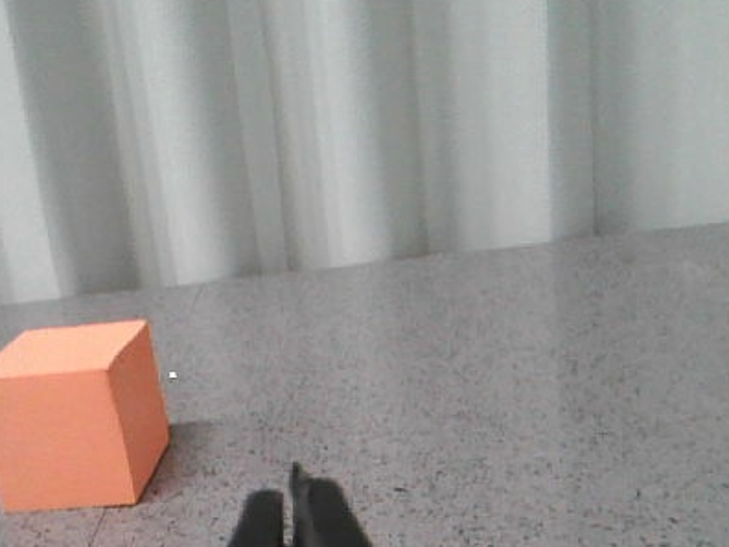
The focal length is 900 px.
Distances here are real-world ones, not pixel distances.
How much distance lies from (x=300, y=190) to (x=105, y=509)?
0.380 m

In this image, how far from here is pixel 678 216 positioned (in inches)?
28.83

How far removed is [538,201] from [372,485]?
1.269 feet

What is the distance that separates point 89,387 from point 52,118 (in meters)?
0.376

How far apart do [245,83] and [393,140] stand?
0.120 meters

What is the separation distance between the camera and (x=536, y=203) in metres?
0.710

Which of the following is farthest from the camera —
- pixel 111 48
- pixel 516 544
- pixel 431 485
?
pixel 111 48

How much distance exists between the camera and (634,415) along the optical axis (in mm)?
414

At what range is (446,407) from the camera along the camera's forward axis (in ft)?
1.433

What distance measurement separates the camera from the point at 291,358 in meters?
0.523

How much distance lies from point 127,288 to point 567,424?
436 mm

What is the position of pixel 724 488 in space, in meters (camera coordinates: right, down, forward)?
(0.132, 0.080, 0.350)

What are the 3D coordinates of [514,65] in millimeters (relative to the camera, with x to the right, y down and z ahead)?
(108, -151, 681)

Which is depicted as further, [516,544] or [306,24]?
[306,24]

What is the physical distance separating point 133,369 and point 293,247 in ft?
1.131

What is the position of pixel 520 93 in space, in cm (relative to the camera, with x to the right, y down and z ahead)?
(11.3, -13.2, 68.6)

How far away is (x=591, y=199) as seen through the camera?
2.424 ft

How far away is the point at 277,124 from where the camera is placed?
27.58 inches

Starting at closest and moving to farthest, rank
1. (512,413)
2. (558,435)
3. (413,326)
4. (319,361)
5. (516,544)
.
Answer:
(516,544), (558,435), (512,413), (319,361), (413,326)

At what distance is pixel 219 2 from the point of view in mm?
667

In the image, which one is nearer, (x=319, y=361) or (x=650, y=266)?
(x=319, y=361)

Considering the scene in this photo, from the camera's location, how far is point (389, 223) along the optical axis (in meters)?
0.713
